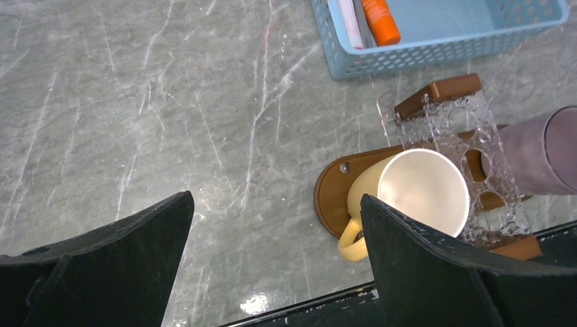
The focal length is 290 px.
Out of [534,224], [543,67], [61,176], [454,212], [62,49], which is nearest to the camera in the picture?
[454,212]

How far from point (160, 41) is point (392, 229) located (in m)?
0.36

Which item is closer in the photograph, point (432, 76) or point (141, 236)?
point (141, 236)

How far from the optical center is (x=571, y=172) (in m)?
0.32

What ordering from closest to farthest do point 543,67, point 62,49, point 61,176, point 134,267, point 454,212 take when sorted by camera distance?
point 134,267 → point 454,212 → point 61,176 → point 62,49 → point 543,67

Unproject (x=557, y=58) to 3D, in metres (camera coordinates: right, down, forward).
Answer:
(0.412, -0.163, 0.444)

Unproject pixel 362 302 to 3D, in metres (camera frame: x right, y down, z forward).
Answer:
(0.087, 0.159, 0.340)

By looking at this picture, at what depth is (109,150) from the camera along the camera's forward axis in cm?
32.6

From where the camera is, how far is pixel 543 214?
39.6cm

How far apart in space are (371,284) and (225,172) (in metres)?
0.22

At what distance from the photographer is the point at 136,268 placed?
9.4 cm

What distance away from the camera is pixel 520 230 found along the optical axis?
29.3 cm

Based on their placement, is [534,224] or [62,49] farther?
[534,224]

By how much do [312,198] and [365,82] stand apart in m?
0.17

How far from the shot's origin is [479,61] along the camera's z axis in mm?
421

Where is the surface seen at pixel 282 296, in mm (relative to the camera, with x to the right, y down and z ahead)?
(-6, 148, 329)

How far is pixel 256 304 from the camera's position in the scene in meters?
0.32

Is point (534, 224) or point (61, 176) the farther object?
point (534, 224)

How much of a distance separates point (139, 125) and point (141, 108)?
2.0 cm

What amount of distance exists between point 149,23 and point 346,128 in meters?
0.28

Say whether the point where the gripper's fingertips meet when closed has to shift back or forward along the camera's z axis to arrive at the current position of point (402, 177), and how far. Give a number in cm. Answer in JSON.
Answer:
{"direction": "forward", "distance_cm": 14.9}

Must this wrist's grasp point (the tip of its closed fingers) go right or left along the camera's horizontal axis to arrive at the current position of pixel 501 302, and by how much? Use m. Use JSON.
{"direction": "right", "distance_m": 0.045}

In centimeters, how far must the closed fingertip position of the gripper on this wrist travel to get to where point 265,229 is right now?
19.8

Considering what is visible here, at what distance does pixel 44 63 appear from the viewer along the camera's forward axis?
330 millimetres

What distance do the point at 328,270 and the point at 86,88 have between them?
1.142 ft

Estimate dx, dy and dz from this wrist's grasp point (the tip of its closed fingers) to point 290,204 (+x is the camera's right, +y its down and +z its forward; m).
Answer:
(0.010, 0.028, 0.198)

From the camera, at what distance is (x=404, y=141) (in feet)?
1.14
